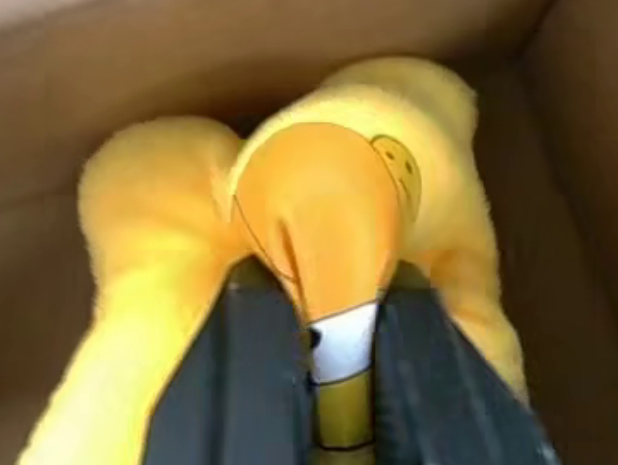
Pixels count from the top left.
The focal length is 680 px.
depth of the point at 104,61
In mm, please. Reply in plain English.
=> Measured from the camera, the point at 104,61 is 96 millimetres away.
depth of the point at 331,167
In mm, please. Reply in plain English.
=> Measured from the camera, the point at 331,167 is 78 millimetres away.
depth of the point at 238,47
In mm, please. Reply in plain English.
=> Measured from the camera, the point at 238,47 is 102 millimetres away.
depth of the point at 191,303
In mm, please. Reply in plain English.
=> Measured from the camera, the point at 191,303 is 94 millimetres away.
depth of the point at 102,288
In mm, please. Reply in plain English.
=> Measured from the camera, the point at 102,288 is 102 millimetres away.
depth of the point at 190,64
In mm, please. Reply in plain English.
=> Measured from the camera, the point at 190,64 is 104 millimetres away.
